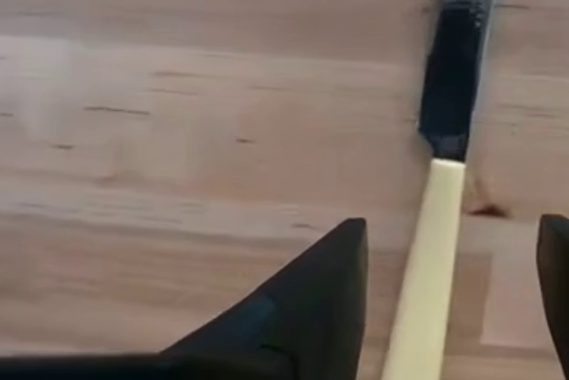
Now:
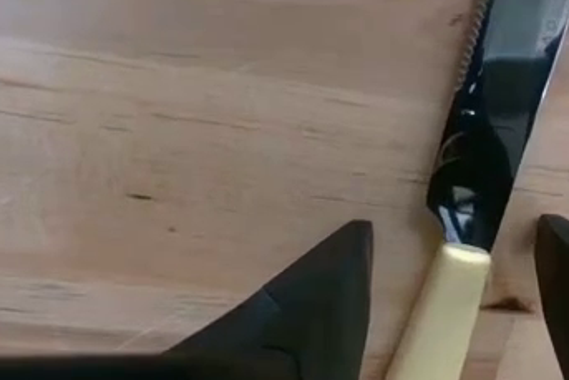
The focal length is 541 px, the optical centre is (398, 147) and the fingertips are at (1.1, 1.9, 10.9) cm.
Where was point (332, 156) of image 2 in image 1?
[355, 106]
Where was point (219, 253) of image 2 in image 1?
[290, 176]
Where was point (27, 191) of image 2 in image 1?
[180, 140]
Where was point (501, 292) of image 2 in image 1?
[483, 200]
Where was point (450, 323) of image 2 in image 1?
[439, 234]
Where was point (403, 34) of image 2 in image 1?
[392, 22]
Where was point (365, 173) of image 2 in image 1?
[377, 116]
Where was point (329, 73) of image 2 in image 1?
[350, 53]
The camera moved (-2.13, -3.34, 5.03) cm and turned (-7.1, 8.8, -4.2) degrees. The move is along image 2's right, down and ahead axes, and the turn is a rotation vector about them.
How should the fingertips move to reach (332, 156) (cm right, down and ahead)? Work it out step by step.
In image 1: (355, 106)
Lens distortion: small
Without the rotation = (355, 106) rotated by (7.1, -8.8, 4.2) degrees = (274, 29)
Parallax in y = 29 - 156 = -127 px
Pixels from centre = 29 - 147 = -118 px
Depth = (focal length * move down - pixels from centre * move ahead) / parallax = (541 * (-3.34) - (-118) * 5.03) / (-127) = (-1806.94 - (-593.54)) / (-127) = -1213.4 / (-127) = 9.6 cm
Right of the camera = (x - centre x) * depth / focal length = (332 - 398) * 9.6 / 541 = -1.2 cm
Down from the camera = (y - centre y) * depth / focal length = (156 - 147) * 9.6 / 541 = 0.2 cm
Offset = (right, down, depth) - fingertips = (-1.2, 0.2, 9.6) - (1.1, 1.9, 10.9) = (-2.3, -1.7, -1.3) cm
If I closed now, would that point be between the fingertips? no
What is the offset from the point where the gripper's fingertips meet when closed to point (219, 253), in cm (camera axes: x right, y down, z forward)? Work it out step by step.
In image 1: (290, 176)
Lens distortion: small
Without the rotation = (290, 176) rotated by (7.1, -8.8, 4.2) degrees = (200, 97)
Parallax in y = 97 - 253 = -156 px
Pixels from centre = 97 - 147 = -50 px
Depth = (focal length * move down - pixels from centre * move ahead) / parallax = (541 * (-3.34) - (-50) * 5.03) / (-156) = (-1806.94 - (-251.5)) / (-156) = -1555.44 / (-156) = 10.0 cm
Right of the camera = (x - centre x) * depth / focal length = (219 - 398) * 10.0 / 541 = -3.3 cm
Down from the camera = (y - centre y) * depth / focal length = (253 - 147) * 10.0 / 541 = 2.0 cm
Offset = (right, down, depth) - fingertips = (-3.3, 2.0, 10.0) - (1.1, 1.9, 10.9) = (-4.4, 0.1, -0.9) cm
If I closed now, would that point be between the fingertips? maybe
